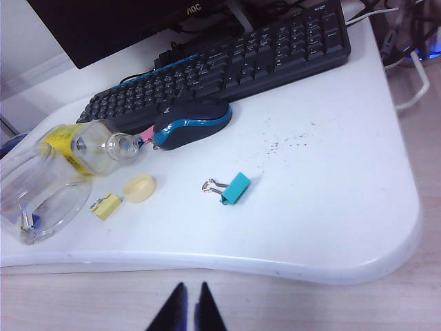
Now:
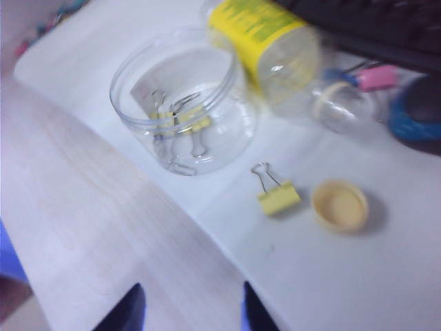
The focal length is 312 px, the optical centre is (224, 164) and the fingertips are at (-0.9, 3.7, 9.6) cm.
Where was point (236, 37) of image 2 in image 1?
[56, 144]
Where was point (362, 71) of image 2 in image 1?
[140, 134]
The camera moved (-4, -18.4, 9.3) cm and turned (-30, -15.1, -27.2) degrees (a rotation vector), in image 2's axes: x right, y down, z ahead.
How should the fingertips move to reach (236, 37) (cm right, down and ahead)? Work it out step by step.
In image 1: (56, 144)
Lens distortion: small
Corrected for the turn = (56, 144) rotated by (30, 15.1, 27.2) degrees = (195, -99)
Shift in y = -99 - 37 = -136 px
Pixels from centre = -99 - 164 = -263 px
Depth = (focal length * move down - pixels from centre * move ahead) / shift = (312 * (-18.4) - (-263) * 9.3) / (-136) = (-5740.8 - (-2445.9)) / (-136) = -3294.9 / (-136) = 24.2 cm
Right of the camera = (x - centre x) * depth / focal length = (236 - 224) * 24.2 / 312 = 0.9 cm
Down from the camera = (y - centre y) * depth / focal length = (37 - 164) * 24.2 / 312 = -9.9 cm
Offset = (right, down, depth) - fingertips = (0.9, -9.9, 24.2) - (-0.9, 3.7, 9.6) = (1.8, -13.6, 14.6) cm
Between the fingers? no
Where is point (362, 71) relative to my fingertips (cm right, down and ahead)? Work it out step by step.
In image 1: (140, 134)
Lens distortion: small
Corrected for the turn = (140, 134) rotated by (30, 15.1, 27.2) degrees = (286, -74)
Shift in y = -74 - 71 = -145 px
Pixels from centre = -74 - 164 = -238 px
Depth = (focal length * move down - pixels from centre * move ahead) / shift = (312 * (-18.4) - (-238) * 9.3) / (-145) = (-5740.8 - (-2213.4)) / (-145) = -3527.4 / (-145) = 24.3 cm
Right of the camera: about 10.6 cm
Down from the camera: about -7.2 cm
Offset = (right, down, depth) - fingertips = (10.6, -7.2, 24.3) - (-0.9, 3.7, 9.6) = (11.5, -10.9, 14.7) cm
Between the fingers? no
